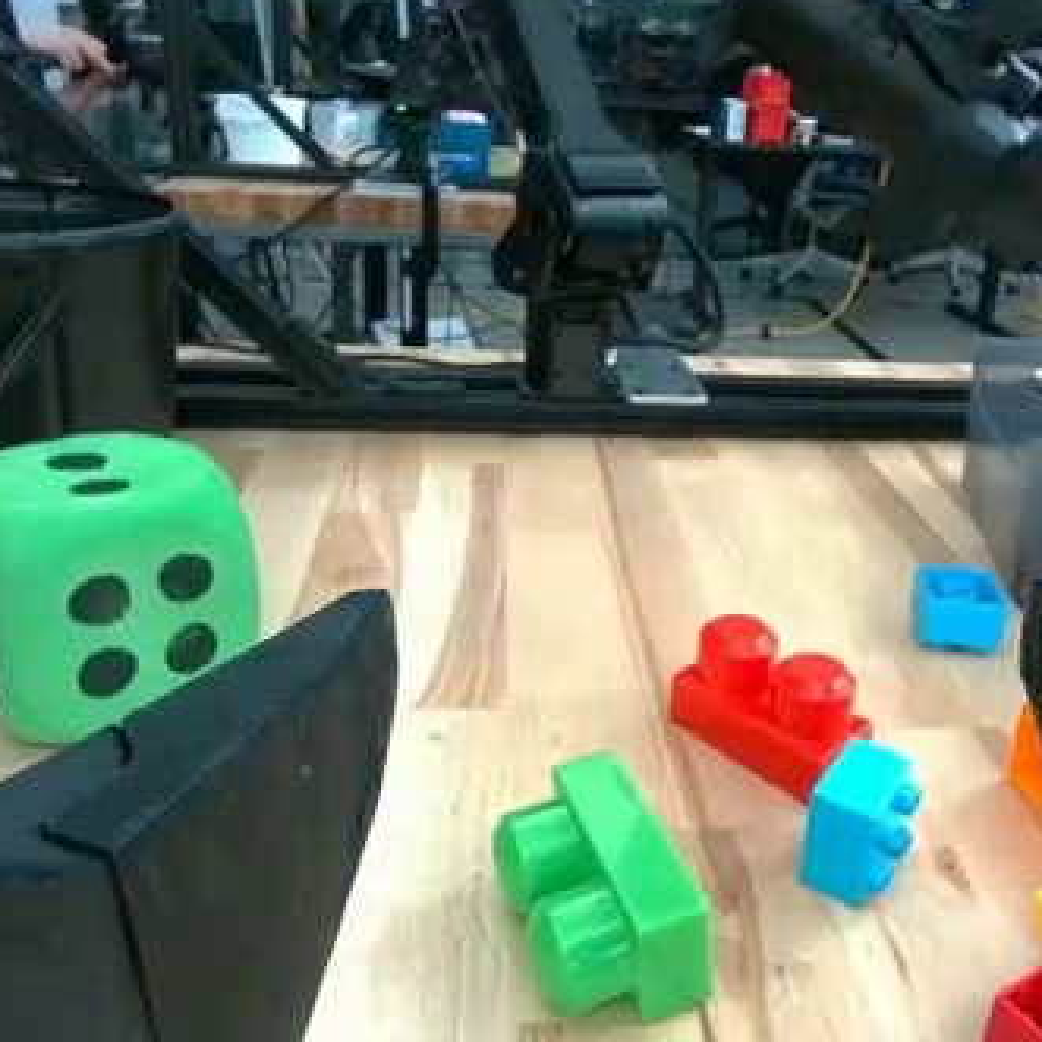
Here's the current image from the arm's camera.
> how wide would u say the blue brick @ <870, 794> is
30 mm, roughly.
> Okay, and how long is the blue brick @ <870, 794>?
44 mm or so.
